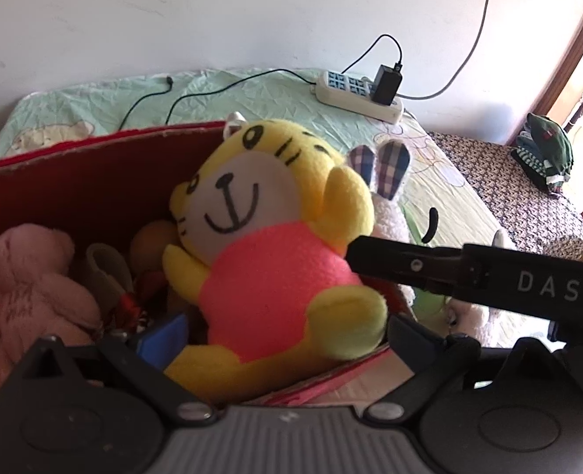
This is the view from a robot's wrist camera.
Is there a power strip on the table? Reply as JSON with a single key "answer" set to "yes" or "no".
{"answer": "yes"}
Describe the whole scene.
A black gripper reaches toward a big yellow plush toy with a pink body, which sits in a dark red container with other soft toys. Behind it, a table with a pale green and cream cover holds a white power strip, black cables and a few more plush toys. A white wall runs along the back, and a patterned surface is visible at the right.
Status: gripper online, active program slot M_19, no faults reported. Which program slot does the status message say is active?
M_19
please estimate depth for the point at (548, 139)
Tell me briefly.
0.855 meters or so.
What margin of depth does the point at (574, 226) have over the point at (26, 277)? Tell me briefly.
My estimate is 0.701 meters.
